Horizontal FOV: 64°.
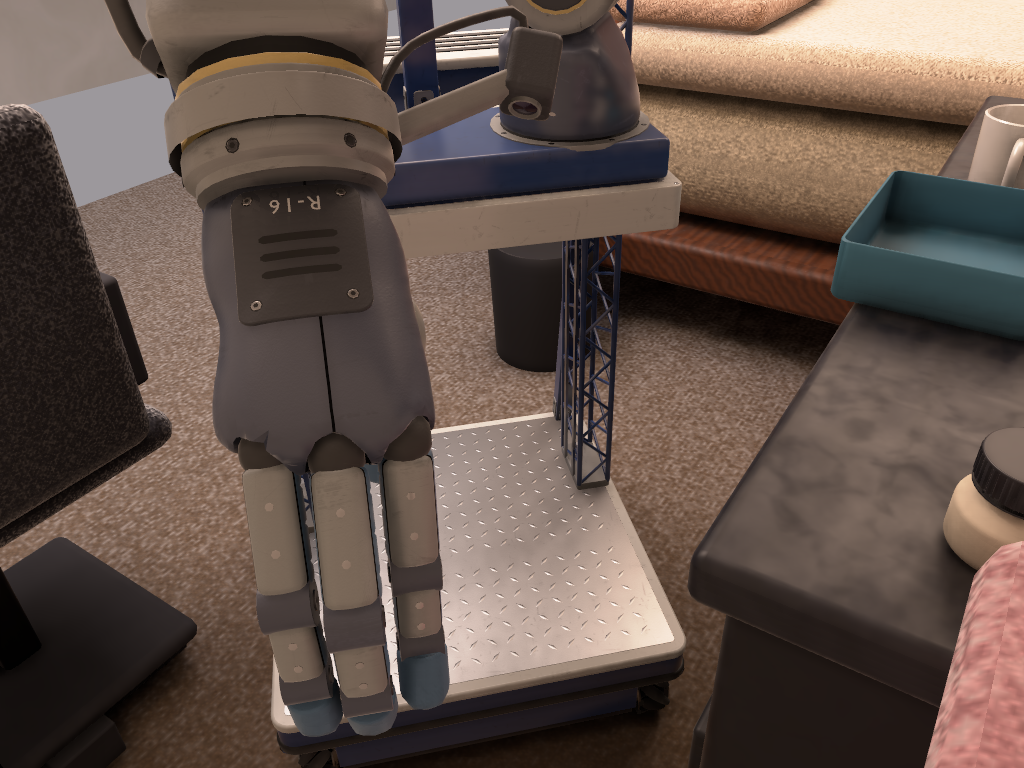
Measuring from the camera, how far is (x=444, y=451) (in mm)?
1584

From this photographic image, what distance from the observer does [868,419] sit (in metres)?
0.575

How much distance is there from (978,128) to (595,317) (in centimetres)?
61.9

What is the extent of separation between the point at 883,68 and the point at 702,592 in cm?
152.2

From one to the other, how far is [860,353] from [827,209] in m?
1.355

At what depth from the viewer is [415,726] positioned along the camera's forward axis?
115.6cm

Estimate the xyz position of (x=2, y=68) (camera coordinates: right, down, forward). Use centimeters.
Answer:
(-268.1, -166.0, 433.4)

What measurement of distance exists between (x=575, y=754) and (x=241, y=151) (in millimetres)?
1224

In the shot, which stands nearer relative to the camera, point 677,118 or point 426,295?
point 677,118

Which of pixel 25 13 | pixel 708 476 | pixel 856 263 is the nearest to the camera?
pixel 856 263

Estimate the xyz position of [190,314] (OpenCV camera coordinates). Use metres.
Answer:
(-0.957, -0.207, 2.451)

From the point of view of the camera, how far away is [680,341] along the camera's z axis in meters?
2.244

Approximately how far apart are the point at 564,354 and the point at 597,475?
0.231 m

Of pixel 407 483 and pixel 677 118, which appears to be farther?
pixel 677 118

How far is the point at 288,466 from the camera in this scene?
20.0 cm

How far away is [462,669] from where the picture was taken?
46.11 inches

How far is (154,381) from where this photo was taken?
84.71 inches

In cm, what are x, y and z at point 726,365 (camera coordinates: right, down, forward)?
(55.7, -4.8, 213.8)

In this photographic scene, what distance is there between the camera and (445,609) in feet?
4.142

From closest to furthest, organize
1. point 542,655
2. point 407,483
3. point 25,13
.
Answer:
point 407,483 < point 542,655 < point 25,13

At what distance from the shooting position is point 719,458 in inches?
71.89

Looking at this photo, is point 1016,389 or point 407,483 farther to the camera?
point 1016,389

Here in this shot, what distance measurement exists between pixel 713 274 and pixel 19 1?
4195 mm
